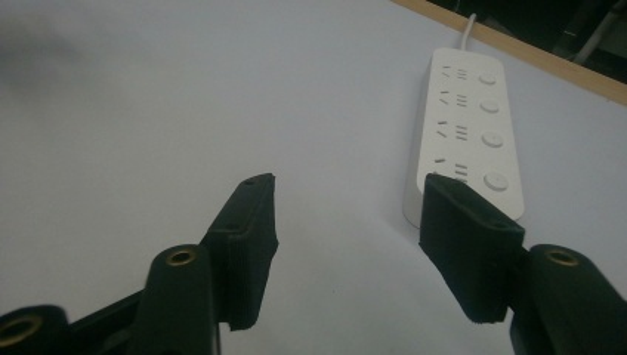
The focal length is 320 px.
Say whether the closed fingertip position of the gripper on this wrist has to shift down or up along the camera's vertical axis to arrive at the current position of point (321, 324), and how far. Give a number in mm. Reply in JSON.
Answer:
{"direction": "down", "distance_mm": 73}

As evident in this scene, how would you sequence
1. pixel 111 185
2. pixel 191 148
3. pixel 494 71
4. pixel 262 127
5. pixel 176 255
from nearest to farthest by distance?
pixel 176 255 < pixel 111 185 < pixel 191 148 < pixel 262 127 < pixel 494 71

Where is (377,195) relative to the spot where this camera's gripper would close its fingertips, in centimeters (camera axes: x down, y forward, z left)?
(0.7, 12.2, -3.8)

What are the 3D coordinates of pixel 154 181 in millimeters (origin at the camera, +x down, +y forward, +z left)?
(3, 229, 113)

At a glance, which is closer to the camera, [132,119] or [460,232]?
[460,232]

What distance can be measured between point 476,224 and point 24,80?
389 millimetres

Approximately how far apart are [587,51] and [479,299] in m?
1.807

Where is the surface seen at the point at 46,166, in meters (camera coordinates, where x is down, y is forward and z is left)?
(-0.008, 0.232, 0.194)

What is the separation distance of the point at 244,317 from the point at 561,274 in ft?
0.213

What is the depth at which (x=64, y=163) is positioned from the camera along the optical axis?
235 millimetres

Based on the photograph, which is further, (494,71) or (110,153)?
(494,71)

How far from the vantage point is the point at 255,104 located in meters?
0.294

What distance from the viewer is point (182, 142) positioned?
0.840ft

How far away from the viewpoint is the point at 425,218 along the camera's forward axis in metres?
0.097

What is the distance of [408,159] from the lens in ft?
0.847

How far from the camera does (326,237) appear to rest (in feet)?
0.686

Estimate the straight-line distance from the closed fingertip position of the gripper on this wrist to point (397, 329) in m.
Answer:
0.105

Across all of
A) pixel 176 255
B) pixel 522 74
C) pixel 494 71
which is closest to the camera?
pixel 176 255

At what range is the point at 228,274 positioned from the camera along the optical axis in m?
0.069

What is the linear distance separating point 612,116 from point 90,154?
0.471 metres

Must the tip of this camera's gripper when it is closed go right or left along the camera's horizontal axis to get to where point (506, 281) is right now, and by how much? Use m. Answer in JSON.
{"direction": "right", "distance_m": 0.035}

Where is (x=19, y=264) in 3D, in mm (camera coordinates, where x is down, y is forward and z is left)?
(50, 184, 169)

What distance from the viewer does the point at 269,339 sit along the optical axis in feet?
0.549

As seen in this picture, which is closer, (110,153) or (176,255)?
(176,255)

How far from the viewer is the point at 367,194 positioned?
0.234 meters

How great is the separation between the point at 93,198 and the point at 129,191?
0.073 feet

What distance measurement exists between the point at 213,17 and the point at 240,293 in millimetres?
418
